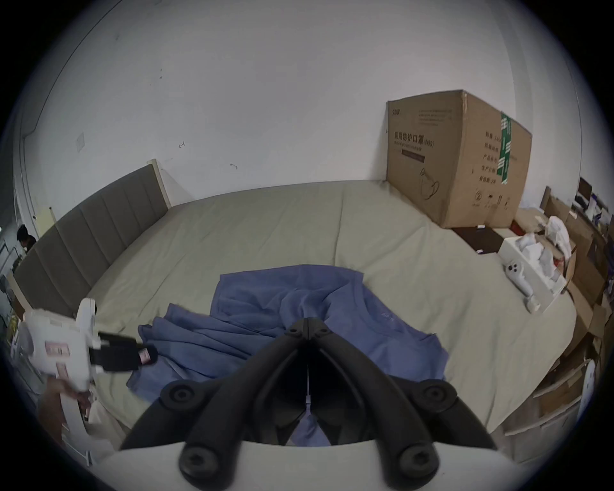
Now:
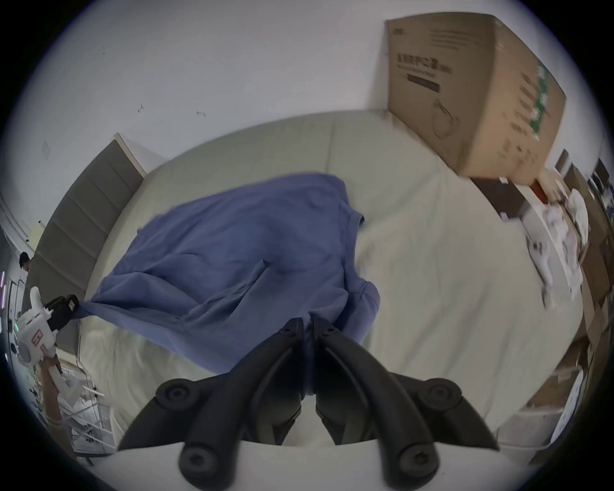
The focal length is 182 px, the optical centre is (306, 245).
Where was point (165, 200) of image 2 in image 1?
[194, 231]
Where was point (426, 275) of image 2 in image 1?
[415, 292]
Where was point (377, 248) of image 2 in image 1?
[377, 275]
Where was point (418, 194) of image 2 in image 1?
[407, 242]
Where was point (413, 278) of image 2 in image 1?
[405, 294]
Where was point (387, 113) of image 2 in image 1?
[385, 183]
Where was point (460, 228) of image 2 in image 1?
[441, 262]
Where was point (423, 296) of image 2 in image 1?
[415, 306]
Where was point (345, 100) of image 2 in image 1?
[352, 171]
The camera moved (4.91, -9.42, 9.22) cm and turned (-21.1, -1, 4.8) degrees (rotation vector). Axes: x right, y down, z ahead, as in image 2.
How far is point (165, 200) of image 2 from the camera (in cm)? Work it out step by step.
Same point in image 1: (194, 231)
Lens distortion: too large to triangulate
Depth by eye ≈ 53.4 cm
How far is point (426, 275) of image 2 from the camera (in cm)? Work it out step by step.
Same point in image 1: (415, 292)
Lens distortion: too large to triangulate
Depth by eye ≈ 25.2 cm
